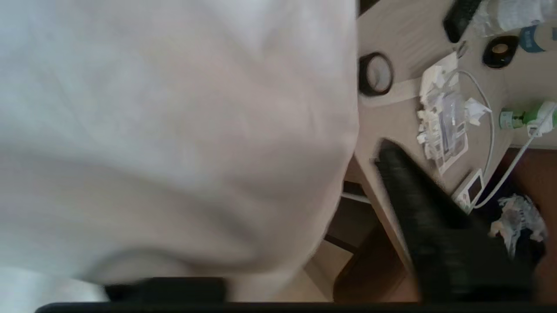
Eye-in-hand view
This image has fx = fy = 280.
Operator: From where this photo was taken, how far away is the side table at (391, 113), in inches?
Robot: 15.6 inches
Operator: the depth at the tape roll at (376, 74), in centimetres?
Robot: 35.4 centimetres
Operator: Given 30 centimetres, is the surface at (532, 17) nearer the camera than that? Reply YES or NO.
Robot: NO
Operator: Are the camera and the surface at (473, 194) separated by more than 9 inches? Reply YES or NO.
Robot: YES
